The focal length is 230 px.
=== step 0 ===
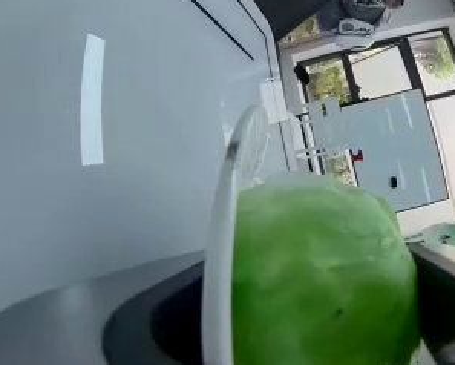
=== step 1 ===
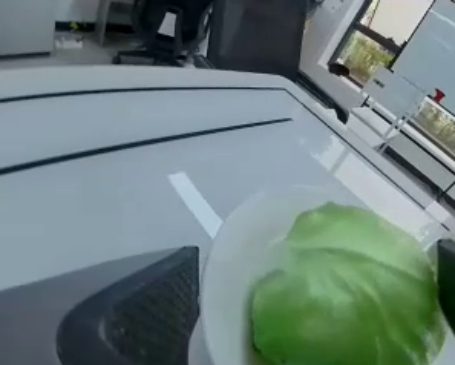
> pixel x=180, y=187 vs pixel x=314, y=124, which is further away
pixel x=314, y=124
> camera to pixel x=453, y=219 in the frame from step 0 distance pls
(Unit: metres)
1.90 metres
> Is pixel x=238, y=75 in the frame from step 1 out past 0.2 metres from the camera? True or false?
true
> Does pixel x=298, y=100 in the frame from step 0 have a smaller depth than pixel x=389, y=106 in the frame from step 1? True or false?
false
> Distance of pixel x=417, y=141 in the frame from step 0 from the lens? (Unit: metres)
1.64 metres
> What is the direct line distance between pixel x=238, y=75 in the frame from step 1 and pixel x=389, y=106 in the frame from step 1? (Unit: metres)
1.38 metres
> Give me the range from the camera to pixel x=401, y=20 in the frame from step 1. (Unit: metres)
1.73 metres
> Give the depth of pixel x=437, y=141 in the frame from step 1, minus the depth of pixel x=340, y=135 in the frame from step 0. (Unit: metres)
0.42 metres
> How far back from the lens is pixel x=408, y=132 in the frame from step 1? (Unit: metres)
1.92 metres
